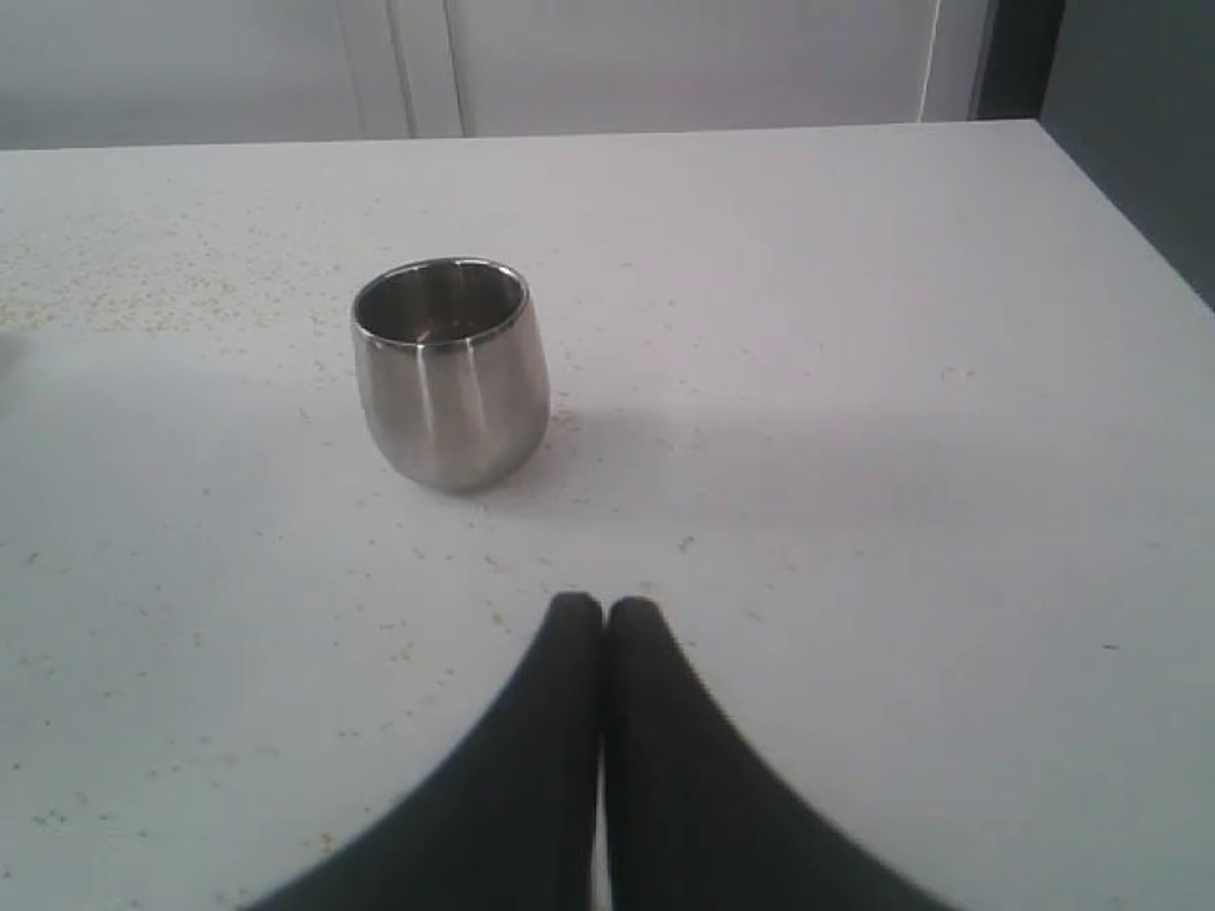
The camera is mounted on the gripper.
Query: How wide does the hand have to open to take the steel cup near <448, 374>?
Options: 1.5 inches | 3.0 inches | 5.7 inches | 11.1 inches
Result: 3.0 inches
